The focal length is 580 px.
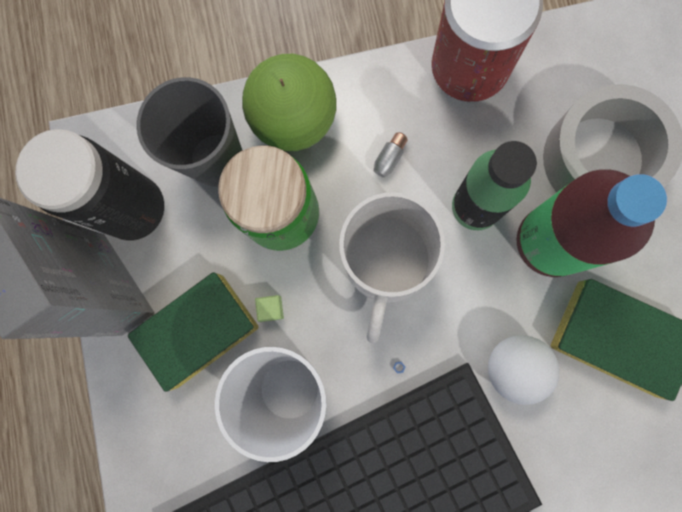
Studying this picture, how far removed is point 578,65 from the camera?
1.777ft

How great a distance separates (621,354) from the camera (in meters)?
0.48

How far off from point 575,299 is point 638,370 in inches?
2.95

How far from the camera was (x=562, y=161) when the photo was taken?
48.6 centimetres

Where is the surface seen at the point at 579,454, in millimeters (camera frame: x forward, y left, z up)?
(499, -205, -170)

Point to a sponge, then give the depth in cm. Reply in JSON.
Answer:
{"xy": [193, 331], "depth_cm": 50.0}

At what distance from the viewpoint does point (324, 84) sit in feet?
1.60

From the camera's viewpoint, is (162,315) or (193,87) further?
(162,315)

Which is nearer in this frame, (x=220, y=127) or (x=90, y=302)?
(x=90, y=302)

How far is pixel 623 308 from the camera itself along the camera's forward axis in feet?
1.59

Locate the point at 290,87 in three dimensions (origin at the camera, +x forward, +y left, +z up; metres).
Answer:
(0.473, 0.041, 0.137)

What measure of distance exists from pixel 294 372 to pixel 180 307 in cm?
11.5

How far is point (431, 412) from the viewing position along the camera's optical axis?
19.42 inches

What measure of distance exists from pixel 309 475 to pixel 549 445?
8.18 inches

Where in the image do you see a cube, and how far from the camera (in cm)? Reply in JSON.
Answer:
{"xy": [268, 308], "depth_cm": 50.8}

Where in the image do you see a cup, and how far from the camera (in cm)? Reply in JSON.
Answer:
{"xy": [188, 129], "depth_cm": 52.0}

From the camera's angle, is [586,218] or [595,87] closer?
[586,218]

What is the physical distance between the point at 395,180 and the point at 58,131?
0.924 feet

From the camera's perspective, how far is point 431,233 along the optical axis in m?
0.47

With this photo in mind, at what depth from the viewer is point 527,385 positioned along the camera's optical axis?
0.46 meters
